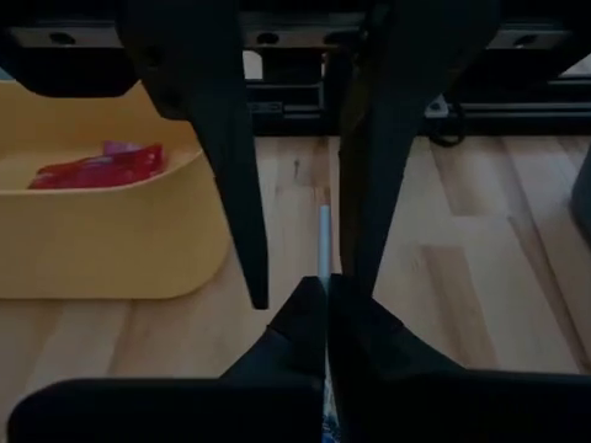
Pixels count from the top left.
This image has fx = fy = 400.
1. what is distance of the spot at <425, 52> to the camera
10.0 cm
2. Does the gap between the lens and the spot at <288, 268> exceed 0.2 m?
Yep
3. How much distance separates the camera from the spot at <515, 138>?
37.7 cm
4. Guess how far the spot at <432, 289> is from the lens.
27.1 cm
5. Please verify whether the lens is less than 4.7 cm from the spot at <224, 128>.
Nope
